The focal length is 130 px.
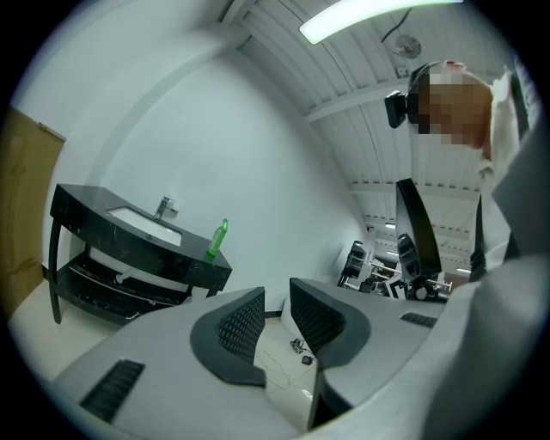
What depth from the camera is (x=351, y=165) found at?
214.4 centimetres

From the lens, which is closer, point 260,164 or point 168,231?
point 168,231

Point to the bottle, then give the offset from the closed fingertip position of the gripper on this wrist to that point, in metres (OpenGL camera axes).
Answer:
[216, 240], offset (-0.360, -0.078, -0.616)

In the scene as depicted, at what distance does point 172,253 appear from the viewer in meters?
0.476

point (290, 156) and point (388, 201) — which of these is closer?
point (290, 156)

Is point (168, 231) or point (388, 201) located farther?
point (388, 201)

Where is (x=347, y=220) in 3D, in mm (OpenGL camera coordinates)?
(1590, -51, -2688)

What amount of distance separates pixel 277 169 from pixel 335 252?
82.44 inches

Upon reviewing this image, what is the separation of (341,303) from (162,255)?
66.9cm

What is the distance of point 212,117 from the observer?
88.3cm

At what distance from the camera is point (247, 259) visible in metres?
1.296

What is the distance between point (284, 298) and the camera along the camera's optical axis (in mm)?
1758

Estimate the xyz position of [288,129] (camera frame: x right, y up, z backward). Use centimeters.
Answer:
(14.4, 107.1, -138.4)

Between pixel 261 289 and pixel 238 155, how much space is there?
4.002 ft

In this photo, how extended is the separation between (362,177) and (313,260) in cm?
190.1

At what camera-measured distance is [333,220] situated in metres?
2.261

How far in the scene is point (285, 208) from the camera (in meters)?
1.519

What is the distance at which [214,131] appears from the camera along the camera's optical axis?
92.1cm
